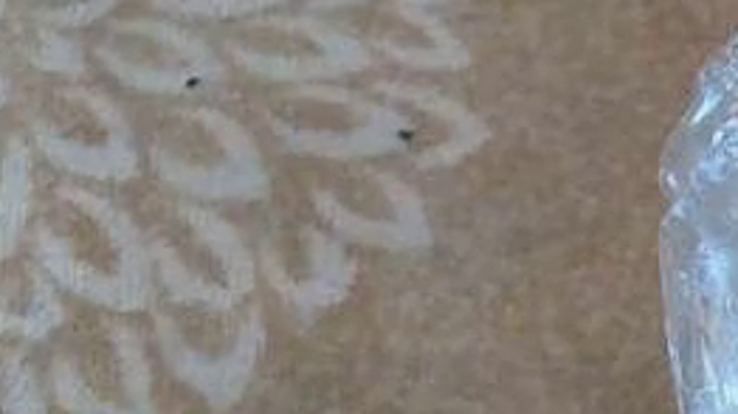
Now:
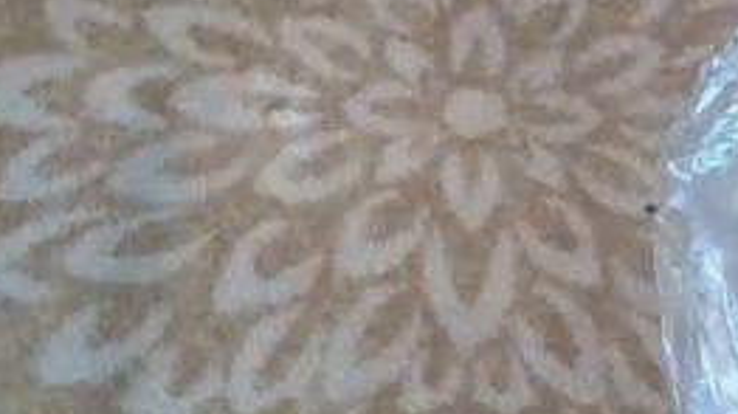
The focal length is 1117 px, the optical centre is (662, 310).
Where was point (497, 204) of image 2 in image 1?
[1, 105]
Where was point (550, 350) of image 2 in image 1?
[82, 259]
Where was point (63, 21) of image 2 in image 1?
out of view
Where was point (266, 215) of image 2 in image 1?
out of view
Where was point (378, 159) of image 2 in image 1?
out of view
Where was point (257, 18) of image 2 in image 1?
out of view
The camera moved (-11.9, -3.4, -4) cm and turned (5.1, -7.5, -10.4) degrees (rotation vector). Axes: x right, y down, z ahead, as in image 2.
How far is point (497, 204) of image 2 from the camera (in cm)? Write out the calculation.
Same point in image 1: (1, 105)
Lens distortion: small
Corrected for the turn = (1, 105) rotated by (-5.1, 7.5, 10.4) degrees = (227, 121)
Disparity in x = 227 - 497 = -270 px
Pixels from centre = 227 - 662 = -435 px
Depth = (focal length × move right - pixels from centre × move ahead) / disparity = (1117 × (-11.9) - (-435) × (-4)) / (-270) = (-13292.3 - 1740) / (-270) = -15032.3 / (-270) = 55.7 cm
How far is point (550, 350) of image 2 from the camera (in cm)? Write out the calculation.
Same point in image 1: (82, 259)
Lens distortion: small
Corrected for the turn = (82, 259) rotated by (-5.1, 7.5, 10.4) degrees = (266, 273)
Disparity in x = 266 - 550 = -284 px
Pixels from centre = 266 - 662 = -396 px
Depth = (focal length × move right - pixels from centre × move ahead) / disparity = (1117 × (-11.9) - (-396) × (-4)) / (-284) = (-13292.3 - 1584) / (-284) = -14876.3 / (-284) = 52.4 cm
